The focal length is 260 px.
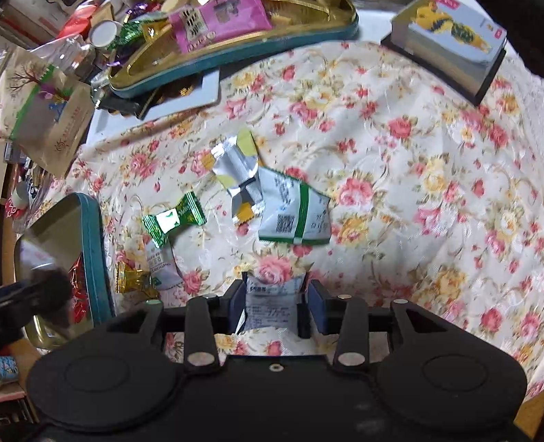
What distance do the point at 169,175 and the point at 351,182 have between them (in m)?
0.171

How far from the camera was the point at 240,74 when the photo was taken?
23.5 cm

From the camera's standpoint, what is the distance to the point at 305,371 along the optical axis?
53mm

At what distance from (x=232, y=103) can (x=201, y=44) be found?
3.14 inches

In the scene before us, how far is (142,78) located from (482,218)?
366 mm

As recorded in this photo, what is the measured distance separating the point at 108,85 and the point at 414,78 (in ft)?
1.241

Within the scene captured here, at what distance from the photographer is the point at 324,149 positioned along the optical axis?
0.208m

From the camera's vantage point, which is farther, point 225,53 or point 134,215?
point 134,215

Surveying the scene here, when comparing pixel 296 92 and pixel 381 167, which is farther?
pixel 296 92

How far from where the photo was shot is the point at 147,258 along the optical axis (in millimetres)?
234

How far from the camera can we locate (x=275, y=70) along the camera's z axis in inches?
8.92

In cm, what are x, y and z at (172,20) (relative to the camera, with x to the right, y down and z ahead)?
(-11.7, -23.2, 21.2)

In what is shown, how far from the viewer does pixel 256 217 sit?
0.711 feet

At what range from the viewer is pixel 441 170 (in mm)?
183

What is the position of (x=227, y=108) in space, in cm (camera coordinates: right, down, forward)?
(-4.7, -11.7, 24.4)

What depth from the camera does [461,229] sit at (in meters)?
0.172

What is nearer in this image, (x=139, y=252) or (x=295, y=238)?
(x=295, y=238)

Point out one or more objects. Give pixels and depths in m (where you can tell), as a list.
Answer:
- floral tablecloth (392, 142): 0.200 m
- green foil candy (174, 219): 0.227 m
- crumpled silver-yellow wrapper (237, 170): 0.216 m
- white snack packet (272, 307)
